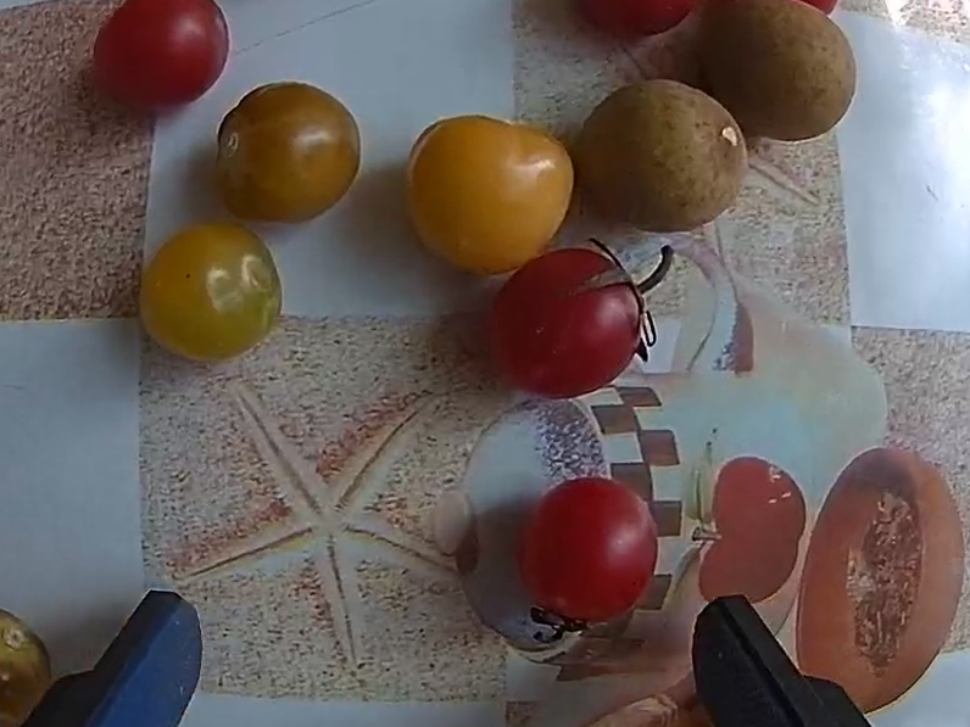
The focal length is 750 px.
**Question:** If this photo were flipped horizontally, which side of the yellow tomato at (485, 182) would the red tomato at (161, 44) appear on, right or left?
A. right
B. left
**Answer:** A

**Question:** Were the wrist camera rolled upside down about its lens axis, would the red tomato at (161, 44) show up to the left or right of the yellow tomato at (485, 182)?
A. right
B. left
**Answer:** A

